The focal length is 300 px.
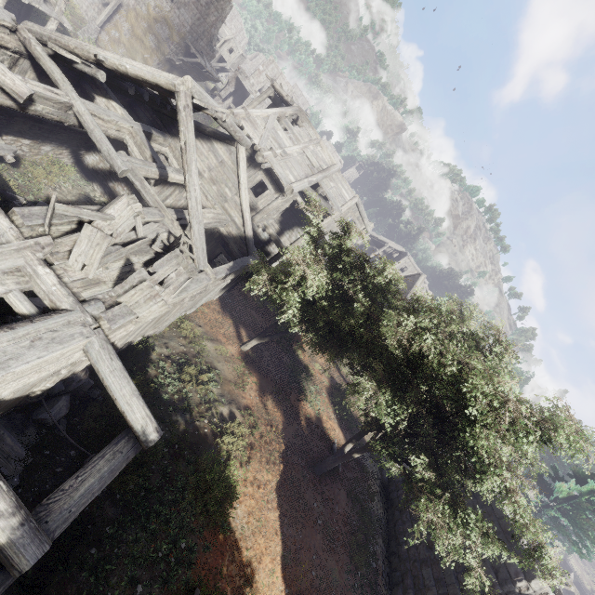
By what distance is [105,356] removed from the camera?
555 cm

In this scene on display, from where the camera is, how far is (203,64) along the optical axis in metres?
26.5

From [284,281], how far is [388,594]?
40.6ft

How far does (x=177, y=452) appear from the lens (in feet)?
26.9

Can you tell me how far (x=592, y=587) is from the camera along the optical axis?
41.9 metres

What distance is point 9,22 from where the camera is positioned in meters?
8.33

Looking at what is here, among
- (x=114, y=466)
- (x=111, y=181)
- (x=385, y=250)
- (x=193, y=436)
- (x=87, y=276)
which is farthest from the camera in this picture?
(x=385, y=250)

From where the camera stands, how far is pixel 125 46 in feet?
85.0

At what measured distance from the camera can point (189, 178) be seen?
9.02 meters

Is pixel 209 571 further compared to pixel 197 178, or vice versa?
pixel 197 178

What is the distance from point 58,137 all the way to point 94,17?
2236cm

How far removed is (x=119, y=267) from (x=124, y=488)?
5.07 meters

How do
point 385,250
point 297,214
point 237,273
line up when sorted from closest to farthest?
point 237,273, point 297,214, point 385,250

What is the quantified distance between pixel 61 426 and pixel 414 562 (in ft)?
43.8

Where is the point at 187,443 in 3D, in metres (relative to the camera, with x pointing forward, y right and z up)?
(8.54, -3.16, -4.20)

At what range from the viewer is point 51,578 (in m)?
5.27

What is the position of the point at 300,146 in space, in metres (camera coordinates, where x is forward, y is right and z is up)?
(18.22, 0.20, 9.25)

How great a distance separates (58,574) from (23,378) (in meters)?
3.77

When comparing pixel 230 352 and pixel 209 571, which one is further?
pixel 230 352

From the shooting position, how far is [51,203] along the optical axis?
19.8 ft

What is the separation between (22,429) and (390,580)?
1366cm

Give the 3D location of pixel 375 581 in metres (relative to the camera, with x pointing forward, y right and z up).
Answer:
(10.74, 2.80, -10.26)

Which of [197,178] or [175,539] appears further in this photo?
[197,178]
